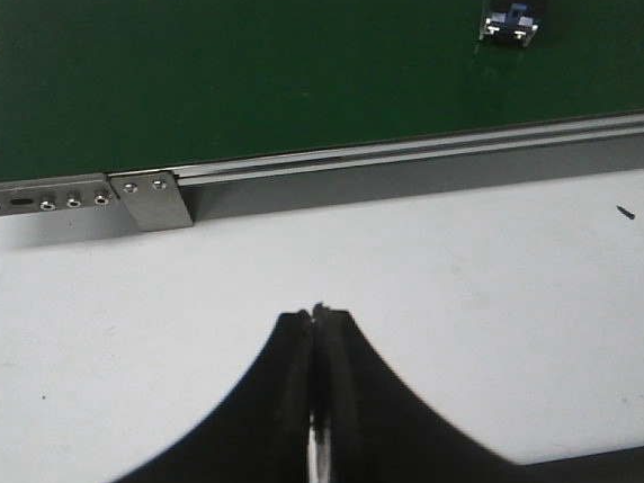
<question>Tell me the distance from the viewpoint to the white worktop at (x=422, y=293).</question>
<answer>I'd say 354 millimetres.</answer>
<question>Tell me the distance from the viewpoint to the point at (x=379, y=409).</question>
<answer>I'd say 75 millimetres.</answer>
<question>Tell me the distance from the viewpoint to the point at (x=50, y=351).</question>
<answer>I'd say 332 millimetres.</answer>
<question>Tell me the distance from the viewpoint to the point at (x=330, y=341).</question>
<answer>I'd say 96 millimetres.</answer>
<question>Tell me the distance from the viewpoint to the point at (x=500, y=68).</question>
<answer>I'd say 339 millimetres.</answer>
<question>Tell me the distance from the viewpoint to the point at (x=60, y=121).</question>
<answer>I'd say 315 millimetres.</answer>
